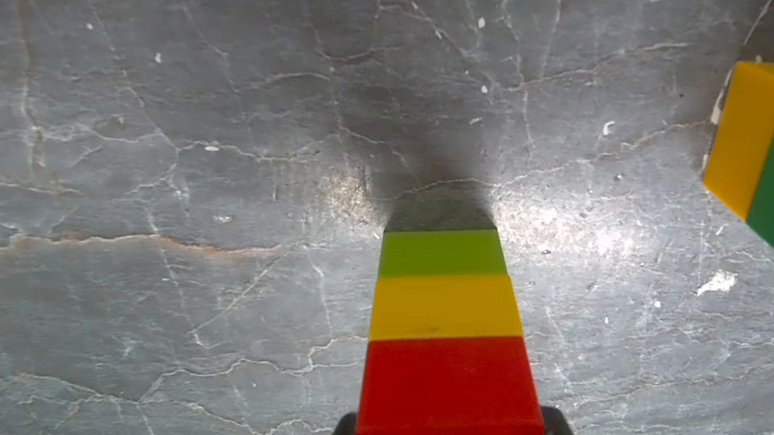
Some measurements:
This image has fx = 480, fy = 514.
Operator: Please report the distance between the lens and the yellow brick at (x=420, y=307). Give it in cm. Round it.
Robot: 10 centimeters
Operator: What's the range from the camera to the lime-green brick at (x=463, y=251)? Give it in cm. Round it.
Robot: 12 centimeters
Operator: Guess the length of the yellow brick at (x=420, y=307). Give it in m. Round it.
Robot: 0.03 meters
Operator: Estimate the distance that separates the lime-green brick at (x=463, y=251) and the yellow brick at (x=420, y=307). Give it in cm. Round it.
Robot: 2 centimeters
